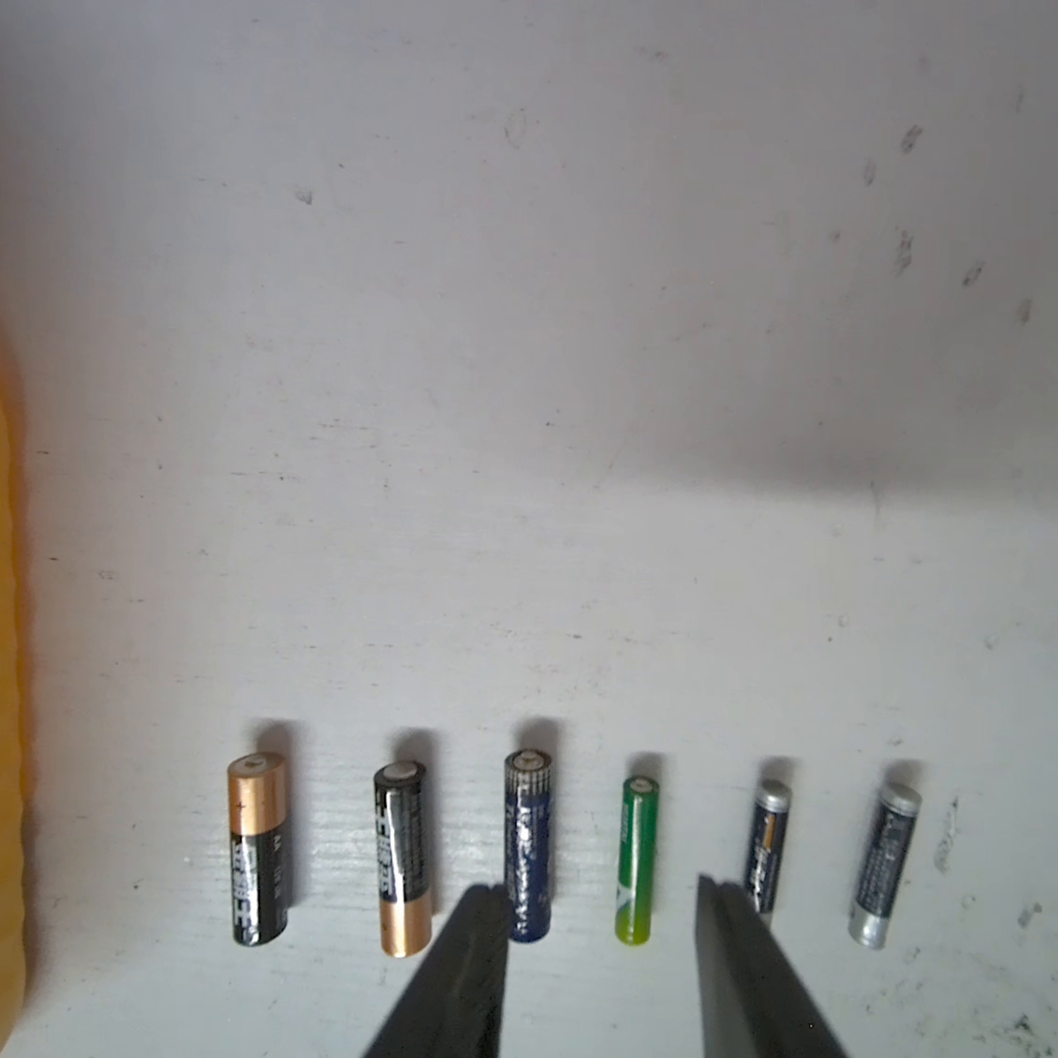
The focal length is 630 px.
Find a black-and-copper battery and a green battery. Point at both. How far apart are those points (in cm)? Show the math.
Black-and-copper battery: at (260, 770), depth ~ 17.1 cm
Green battery: at (640, 789), depth ~ 17.1 cm
Difference across the image ~ 10.3 cm
Depth difference = 17.1 - 17.1 = 0.0 cm
Distance = sqrt(difference across the image**2 + depth difference**2) = sqrt(10.3**2 + 0.0**2) = 10.3 cm
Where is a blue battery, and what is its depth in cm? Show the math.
Position in the image: (529, 766)
Edges: (528, 748), (528, 942)
Size in pixels = 942 - 748 = 194 px
Actual size ~ 5.0 cm
Distance from the camera = focal length * actual size / size in pixels = 630 * 5.0 / 194 = 16.2 cm
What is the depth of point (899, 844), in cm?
16.9
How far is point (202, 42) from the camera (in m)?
0.153
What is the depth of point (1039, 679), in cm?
17.1
